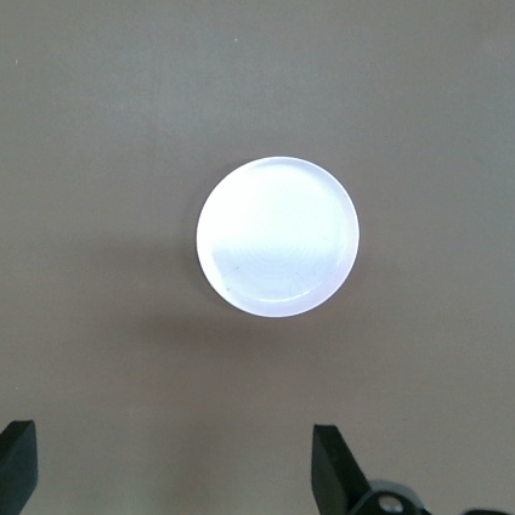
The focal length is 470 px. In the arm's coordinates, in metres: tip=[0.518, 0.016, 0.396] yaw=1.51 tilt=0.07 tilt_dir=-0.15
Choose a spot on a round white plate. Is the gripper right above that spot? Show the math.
Round white plate: pixel (277, 232)
Where the gripper would land: (199, 254)
Offset right in the picture ≈ 0.090 m
Offset up in the picture ≈ 0.023 m
Picture right, in the arm's axes = (cos(yaw), sin(yaw)) = (cos(1.51), sin(1.51)) = (0.061, 0.998)
Picture up, in the arm's axes = (-sin(yaw), cos(yaw)) = (-0.998, 0.061)
Move = offset right × picture right + offset up × picture up = 0.090 × (0.061, 0.998) + 0.023 × (-0.998, 0.061) = (-0.017, 0.091) m
Target = tip + move = (0.518, 0.016) + (-0.017, 0.091) = (0.501, 0.107) m
Distance to move = √((-0.017)² + 0.091²) = 0.093 m
Lined up (within 0.02 m)? 0.093 ≥ 0.02, so no
